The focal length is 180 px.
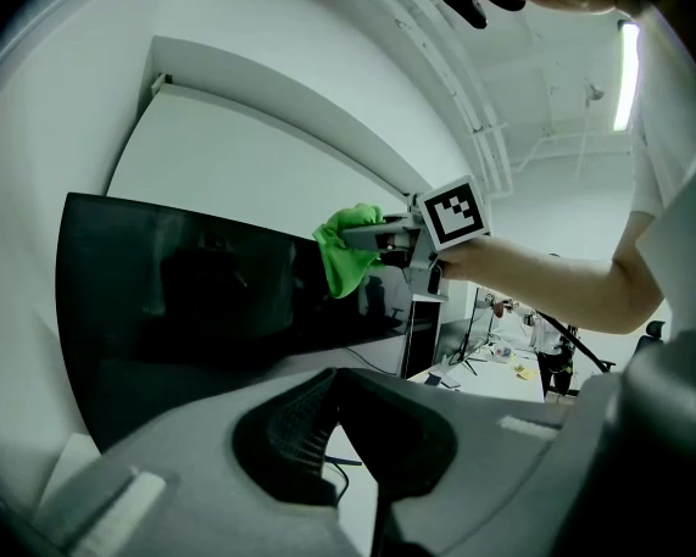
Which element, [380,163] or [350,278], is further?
[380,163]

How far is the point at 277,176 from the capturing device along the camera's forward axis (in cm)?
54.9

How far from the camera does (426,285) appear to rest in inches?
9.94

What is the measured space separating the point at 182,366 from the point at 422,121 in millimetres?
1643

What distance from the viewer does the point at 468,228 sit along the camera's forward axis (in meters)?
0.179

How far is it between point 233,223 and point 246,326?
0.126 metres

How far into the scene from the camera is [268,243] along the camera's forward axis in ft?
0.714

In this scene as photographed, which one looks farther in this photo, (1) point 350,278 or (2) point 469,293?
(2) point 469,293

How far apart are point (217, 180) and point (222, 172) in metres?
0.033

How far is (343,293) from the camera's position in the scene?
278 mm

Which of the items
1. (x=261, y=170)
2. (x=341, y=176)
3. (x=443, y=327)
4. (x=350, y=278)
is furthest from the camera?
(x=443, y=327)

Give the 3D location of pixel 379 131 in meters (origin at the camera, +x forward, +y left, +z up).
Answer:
(0.669, -0.144, 0.637)

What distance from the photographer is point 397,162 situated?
81.1cm

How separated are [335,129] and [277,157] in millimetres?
283

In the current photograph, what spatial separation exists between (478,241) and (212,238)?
1.024 ft

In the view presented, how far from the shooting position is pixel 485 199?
7.817ft

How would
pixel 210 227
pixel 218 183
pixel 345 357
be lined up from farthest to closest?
pixel 218 183 → pixel 345 357 → pixel 210 227

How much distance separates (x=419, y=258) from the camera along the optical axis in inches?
8.52

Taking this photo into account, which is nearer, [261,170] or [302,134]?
[261,170]

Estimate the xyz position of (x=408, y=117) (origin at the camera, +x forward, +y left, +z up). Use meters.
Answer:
(0.876, -0.379, 0.966)

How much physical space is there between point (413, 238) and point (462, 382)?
923 mm

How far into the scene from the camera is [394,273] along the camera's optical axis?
0.392m

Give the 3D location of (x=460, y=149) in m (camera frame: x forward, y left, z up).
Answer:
(1.659, -1.279, 1.450)
